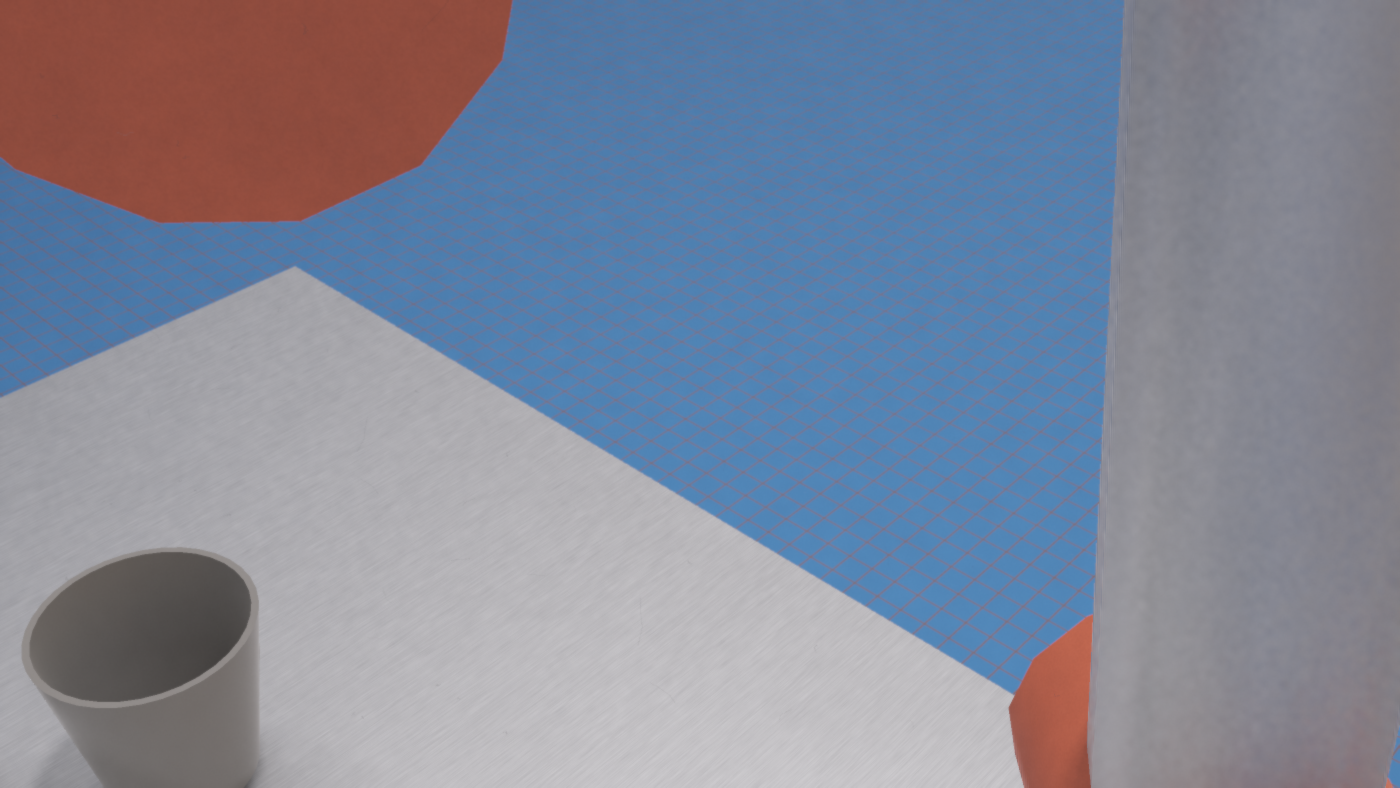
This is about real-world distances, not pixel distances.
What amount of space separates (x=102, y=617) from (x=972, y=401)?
1.937 meters

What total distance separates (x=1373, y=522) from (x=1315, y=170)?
0.294 feet

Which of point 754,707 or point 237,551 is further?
point 237,551

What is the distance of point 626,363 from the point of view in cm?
252.9

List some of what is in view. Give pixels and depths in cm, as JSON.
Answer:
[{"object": "cup", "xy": [151, 651], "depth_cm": 65.4}]

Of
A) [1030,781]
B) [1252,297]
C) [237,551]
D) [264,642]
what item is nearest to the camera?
[1252,297]

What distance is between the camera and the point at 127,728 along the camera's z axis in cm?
57.4

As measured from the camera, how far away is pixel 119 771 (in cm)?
59.7

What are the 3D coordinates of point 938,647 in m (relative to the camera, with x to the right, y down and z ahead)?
(0.318, 0.337, 1.984)

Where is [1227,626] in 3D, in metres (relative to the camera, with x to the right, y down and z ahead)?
(0.122, 0.054, 0.345)

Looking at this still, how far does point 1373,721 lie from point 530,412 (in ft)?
1.854

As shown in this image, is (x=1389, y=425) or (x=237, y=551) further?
(x=237, y=551)

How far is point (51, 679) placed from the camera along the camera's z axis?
603 millimetres

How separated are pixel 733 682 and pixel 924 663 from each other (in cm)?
9.1

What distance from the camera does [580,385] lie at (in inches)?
97.50

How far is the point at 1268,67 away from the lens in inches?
10.50

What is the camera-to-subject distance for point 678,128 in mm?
3271

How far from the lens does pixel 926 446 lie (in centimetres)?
234.1
